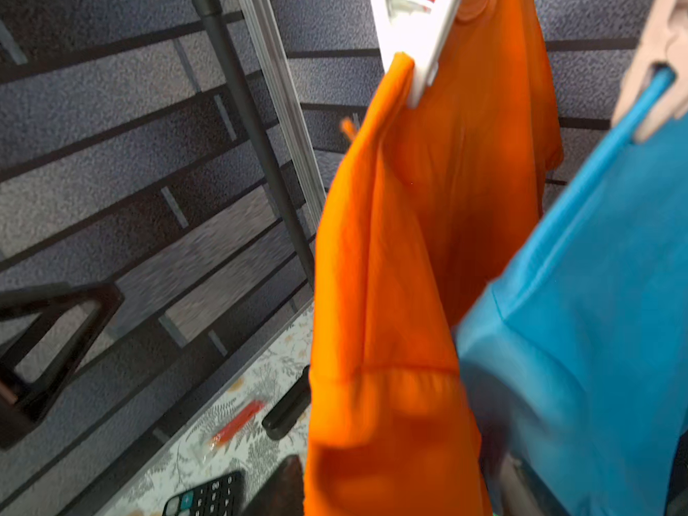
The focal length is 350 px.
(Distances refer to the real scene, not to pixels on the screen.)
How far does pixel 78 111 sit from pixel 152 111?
90 millimetres

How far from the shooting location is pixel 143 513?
1.932 ft

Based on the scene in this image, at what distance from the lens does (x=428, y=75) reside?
121 millimetres

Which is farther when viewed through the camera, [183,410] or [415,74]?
[183,410]

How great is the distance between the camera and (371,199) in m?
0.11

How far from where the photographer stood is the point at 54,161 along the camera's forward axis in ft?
1.70

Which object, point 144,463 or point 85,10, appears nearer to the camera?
point 85,10

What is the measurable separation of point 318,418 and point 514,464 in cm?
5.2

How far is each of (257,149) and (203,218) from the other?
10.17 inches

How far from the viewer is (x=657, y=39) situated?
78 millimetres

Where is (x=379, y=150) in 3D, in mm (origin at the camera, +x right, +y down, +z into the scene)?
(12, -32, 113)

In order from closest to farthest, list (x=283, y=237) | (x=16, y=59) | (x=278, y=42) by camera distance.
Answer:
(x=16, y=59)
(x=278, y=42)
(x=283, y=237)

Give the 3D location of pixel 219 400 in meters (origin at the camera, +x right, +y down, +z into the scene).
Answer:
(-0.238, 0.263, 0.718)

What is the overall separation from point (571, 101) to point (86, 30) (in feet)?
2.07

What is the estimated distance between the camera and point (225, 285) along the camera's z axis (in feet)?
2.46

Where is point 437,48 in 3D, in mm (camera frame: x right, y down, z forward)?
(31, -64, 113)

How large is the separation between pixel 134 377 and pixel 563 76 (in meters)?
0.80

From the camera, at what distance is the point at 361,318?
103mm

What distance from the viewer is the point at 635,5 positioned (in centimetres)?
34.2

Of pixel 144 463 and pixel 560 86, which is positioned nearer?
pixel 560 86

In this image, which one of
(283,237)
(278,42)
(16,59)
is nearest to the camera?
(16,59)

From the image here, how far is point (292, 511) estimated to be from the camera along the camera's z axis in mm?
85

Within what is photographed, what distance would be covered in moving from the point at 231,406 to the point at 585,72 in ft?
2.51
